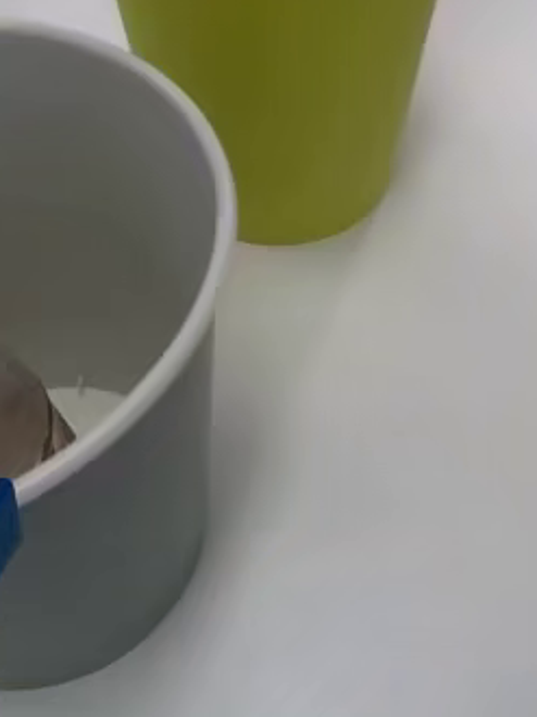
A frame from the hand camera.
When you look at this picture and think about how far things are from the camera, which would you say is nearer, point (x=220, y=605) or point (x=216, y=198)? point (x=216, y=198)
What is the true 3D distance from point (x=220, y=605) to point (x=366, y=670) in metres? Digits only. 0.075
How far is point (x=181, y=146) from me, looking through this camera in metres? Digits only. 0.298
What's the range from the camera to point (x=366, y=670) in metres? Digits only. 0.412
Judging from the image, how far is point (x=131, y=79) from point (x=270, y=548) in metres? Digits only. 0.245
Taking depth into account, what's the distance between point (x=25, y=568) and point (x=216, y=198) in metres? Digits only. 0.126
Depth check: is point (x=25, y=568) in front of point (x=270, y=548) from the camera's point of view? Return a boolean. True
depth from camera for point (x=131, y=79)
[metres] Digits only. 0.304
